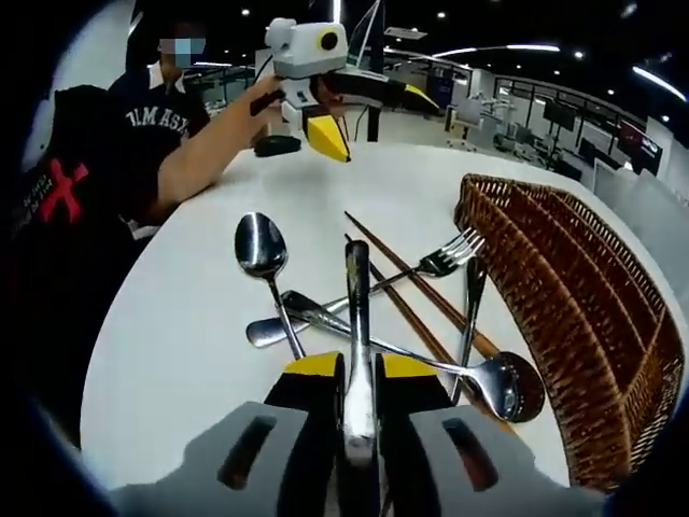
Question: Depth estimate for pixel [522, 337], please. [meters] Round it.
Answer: Estimated at 0.13 meters.

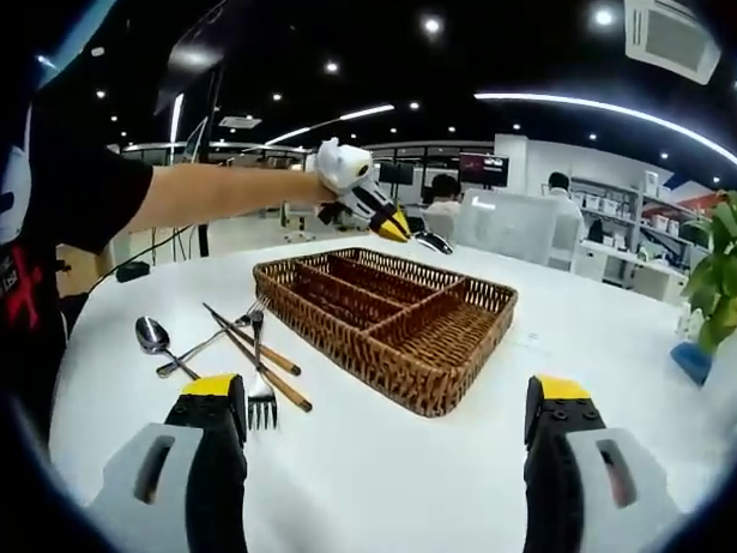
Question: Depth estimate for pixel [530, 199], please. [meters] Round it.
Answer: Estimated at 0.86 meters.

